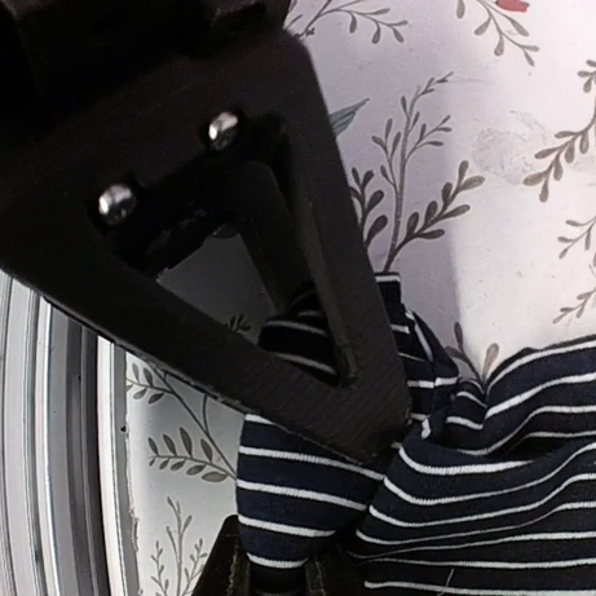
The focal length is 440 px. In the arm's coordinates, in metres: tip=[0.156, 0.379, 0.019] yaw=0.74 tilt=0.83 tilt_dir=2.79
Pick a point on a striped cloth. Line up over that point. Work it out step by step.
Striped cloth: at (528, 497)
Spot straight below the gripper: (279, 532)
Gap right in the image ≈ 0.055 m
Gap up in the image ≈ 0.007 m
Image right, in the arm's axes = (cos(yaw), sin(yaw)) = (cos(0.74), sin(0.74)) = (0.738, 0.674)
Image up, in the arm's axes = (-sin(yaw), cos(yaw)) = (-0.674, 0.738)
Move = gap right × image right + gap up × image up = 0.055 × (0.738, 0.674) + 0.007 × (-0.674, 0.738) = (0.036, 0.042) m
Goal = tip + move = (0.156, 0.379) + (0.036, 0.042) = (0.192, 0.421) m
Distance to move = √(0.036² + 0.042²) = 0.055 m
Already lined up (within 0.02 m)? 0.055 ≥ 0.02, so no
